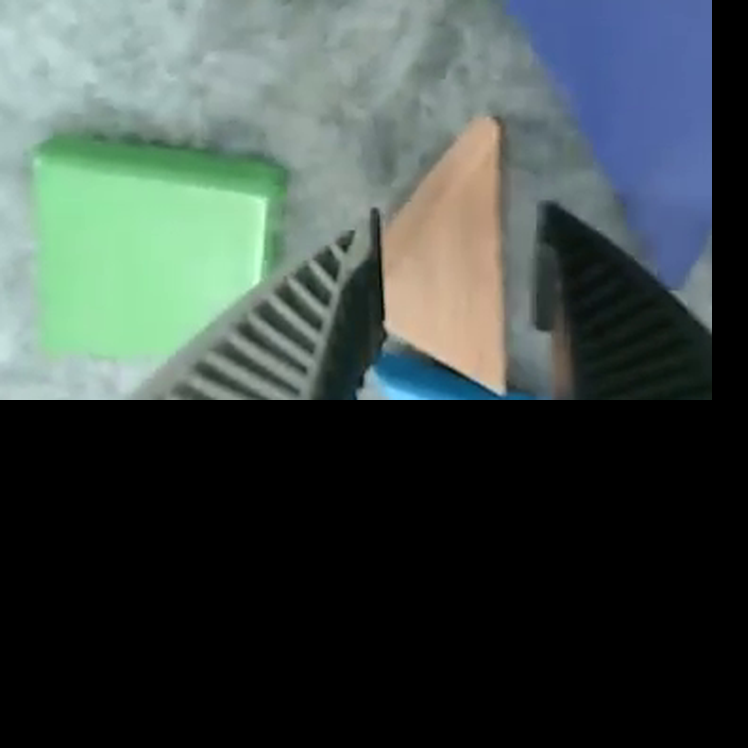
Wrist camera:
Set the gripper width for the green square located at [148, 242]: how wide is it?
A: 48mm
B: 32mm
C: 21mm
B: 32mm
